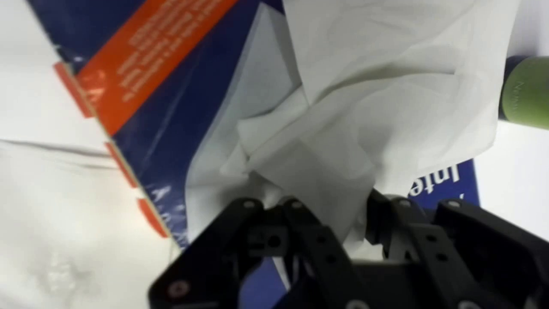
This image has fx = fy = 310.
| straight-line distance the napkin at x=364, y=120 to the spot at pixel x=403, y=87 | 26 millimeters |
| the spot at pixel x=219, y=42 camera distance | 133 millimeters |
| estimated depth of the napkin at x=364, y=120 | 155 millimeters |
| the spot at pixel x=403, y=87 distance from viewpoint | 158 millimeters |
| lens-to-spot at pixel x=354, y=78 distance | 156 millimeters |
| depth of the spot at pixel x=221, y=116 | 142 millimeters |
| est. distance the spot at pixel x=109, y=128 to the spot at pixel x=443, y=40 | 163 millimeters |
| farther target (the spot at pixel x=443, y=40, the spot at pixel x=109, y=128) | The spot at pixel x=443, y=40 |
